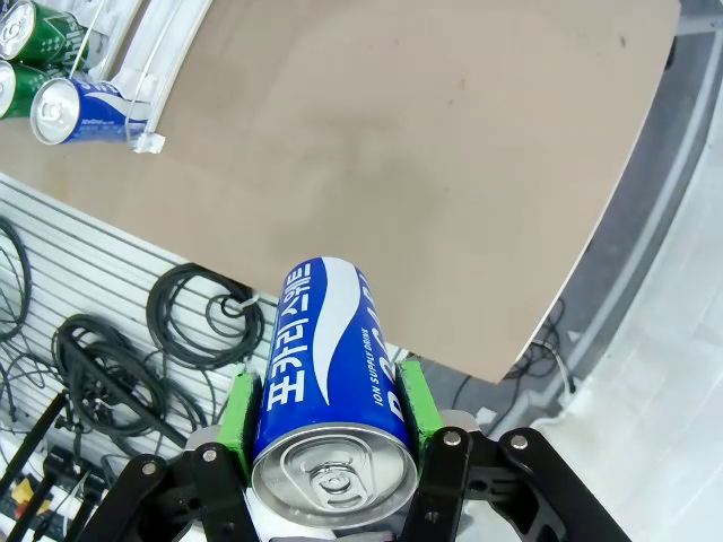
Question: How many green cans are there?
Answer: Two green cans

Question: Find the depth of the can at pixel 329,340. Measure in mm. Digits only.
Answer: 136

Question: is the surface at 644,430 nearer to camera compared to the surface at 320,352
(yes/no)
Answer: No.

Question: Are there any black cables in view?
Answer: Yes, there are coiled black cables on the left.

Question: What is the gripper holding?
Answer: The gripper is holding a blue and white drink can.

